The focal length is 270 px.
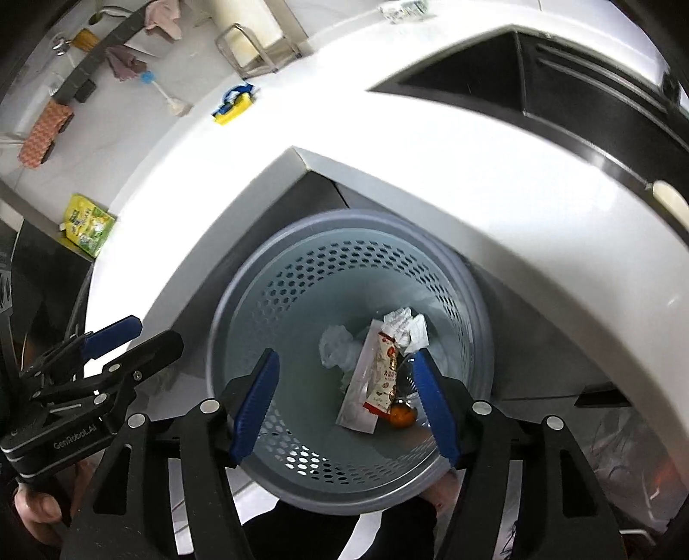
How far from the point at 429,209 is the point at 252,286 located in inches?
8.18

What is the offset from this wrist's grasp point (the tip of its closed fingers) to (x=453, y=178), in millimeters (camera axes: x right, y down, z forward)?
(60, -102, 2)

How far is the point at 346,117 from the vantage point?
200 millimetres

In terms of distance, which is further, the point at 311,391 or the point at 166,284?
the point at 311,391

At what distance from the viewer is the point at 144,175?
0.518 metres

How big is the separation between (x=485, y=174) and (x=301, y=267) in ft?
0.725

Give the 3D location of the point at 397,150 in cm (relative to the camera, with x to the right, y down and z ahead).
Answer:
(3.5, -9.6, 15.7)

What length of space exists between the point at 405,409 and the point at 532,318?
285 mm

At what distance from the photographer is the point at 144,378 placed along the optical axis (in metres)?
0.104

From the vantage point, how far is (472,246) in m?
0.132

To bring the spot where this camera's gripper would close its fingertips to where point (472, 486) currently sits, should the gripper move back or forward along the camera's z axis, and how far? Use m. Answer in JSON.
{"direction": "back", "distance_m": 0.084}

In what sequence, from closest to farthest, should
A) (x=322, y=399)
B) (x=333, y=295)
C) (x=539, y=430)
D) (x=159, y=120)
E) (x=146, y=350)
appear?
(x=539, y=430)
(x=146, y=350)
(x=333, y=295)
(x=322, y=399)
(x=159, y=120)

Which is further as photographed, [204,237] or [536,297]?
[204,237]

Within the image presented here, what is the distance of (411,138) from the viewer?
0.515ft

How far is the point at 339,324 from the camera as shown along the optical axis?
1.335 feet

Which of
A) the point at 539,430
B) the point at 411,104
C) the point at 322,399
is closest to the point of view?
the point at 539,430

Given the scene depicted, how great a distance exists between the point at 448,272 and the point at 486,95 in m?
0.157

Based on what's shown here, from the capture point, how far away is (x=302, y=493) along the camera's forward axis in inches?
6.48

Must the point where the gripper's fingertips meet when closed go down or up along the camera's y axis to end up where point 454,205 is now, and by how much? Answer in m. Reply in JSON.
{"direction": "up", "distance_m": 0.082}

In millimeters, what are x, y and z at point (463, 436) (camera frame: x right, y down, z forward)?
(35, 43, 66)

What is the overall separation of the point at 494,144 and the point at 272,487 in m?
0.299

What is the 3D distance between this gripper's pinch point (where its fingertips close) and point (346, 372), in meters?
0.315

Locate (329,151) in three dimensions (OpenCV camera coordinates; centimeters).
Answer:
(-1.3, -11.1, 18.5)

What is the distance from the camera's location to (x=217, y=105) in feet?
1.602

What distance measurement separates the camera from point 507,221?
0.109 metres

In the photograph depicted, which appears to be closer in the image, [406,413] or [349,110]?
[349,110]

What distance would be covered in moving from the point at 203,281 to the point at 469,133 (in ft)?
0.876
